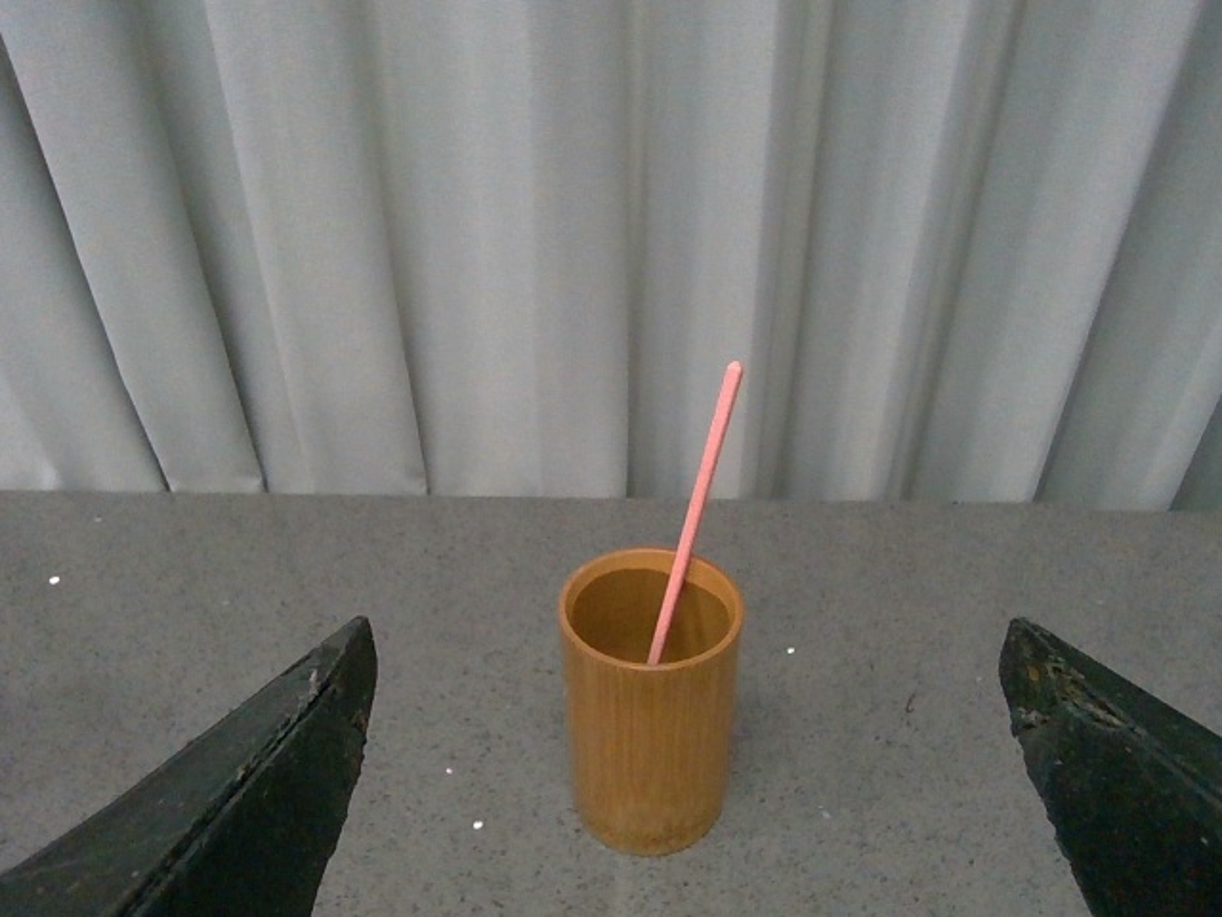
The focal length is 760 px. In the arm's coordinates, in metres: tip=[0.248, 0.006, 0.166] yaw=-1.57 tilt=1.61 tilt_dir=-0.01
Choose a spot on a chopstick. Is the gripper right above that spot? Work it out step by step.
Chopstick: at (695, 503)
Spot straight below the gripper: below the picture
Error right in the picture ≈ 0.029 m
Error up in the picture ≈ 0.233 m
Picture right, in the arm's axes = (cos(yaw), sin(yaw)) = (cos(-1.57), sin(-1.57)) = (0.001, -1.000)
Picture up, in the arm's axes = (-sin(yaw), cos(yaw)) = (1.000, 0.001)
Move = error right × picture right + error up × picture up = 0.029 × (0.001, -1.000) + 0.233 × (1.000, 0.001) = (0.233, -0.029) m
Target = tip + move = (0.248, 0.006) + (0.233, -0.029) = (0.481, -0.023) m
Distance to move = √(0.233² + (-0.029)²) = 0.235 m
Lined up (within 0.02 m)? 0.235 ≥ 0.02, so no
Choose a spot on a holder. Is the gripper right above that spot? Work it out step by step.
Holder: at (653, 726)
Spot straight below the gripper: below the picture
Error right in the picture ≈ 0.005 m
Error up in the picture ≈ 0.157 m
Picture right, in the arm's axes = (cos(yaw), sin(yaw)) = (cos(-1.57), sin(-1.57)) = (0.001, -1.000)
Picture up, in the arm's axes = (-sin(yaw), cos(yaw)) = (1.000, 0.001)
Move = error right × picture right + error up × picture up = 0.005 × (0.001, -1.000) + 0.157 × (1.000, 0.001) = (0.157, -0.005) m
Target = tip + move = (0.248, 0.006) + (0.157, -0.005) = (0.405, 0.001) m
Distance to move = √(0.157² + (-0.005)²) = 0.157 m
Lined up (within 0.02 m)? 0.157 ≥ 0.02, so no
